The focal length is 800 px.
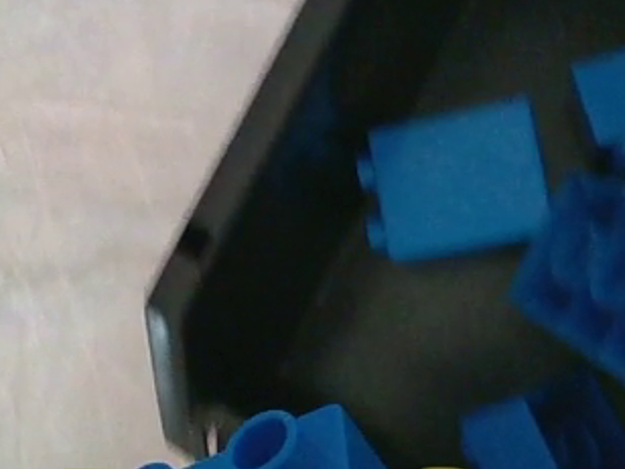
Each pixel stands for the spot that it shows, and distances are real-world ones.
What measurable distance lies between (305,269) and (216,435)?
1.91 inches

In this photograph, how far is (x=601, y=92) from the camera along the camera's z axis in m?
0.184

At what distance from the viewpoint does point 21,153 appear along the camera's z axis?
267mm

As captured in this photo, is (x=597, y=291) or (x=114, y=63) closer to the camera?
(x=597, y=291)

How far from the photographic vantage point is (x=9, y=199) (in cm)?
26.7

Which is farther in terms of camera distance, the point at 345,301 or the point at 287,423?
the point at 345,301

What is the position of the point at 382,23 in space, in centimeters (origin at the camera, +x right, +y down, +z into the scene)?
(1.5, -4.7, 17.6)

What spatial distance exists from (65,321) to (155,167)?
0.191 feet

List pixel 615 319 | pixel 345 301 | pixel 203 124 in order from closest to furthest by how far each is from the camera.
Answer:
pixel 615 319 → pixel 345 301 → pixel 203 124

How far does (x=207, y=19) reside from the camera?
25.3 centimetres

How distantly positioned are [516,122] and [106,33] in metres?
0.145

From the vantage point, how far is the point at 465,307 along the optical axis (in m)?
0.219

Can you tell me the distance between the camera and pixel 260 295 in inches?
7.50

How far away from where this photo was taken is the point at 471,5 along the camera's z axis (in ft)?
0.743

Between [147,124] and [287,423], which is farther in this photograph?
[147,124]

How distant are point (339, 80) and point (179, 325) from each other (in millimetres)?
62

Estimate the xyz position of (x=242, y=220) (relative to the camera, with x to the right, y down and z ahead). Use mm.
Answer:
(-14, -3, 161)

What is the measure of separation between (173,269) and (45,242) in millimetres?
118

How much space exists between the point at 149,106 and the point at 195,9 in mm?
35

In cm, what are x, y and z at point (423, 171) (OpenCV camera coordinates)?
(2.6, -1.5, 19.3)

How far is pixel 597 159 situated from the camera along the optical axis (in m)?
0.194

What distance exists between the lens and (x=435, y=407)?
0.714 ft

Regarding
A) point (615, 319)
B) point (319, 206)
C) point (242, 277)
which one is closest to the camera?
point (615, 319)
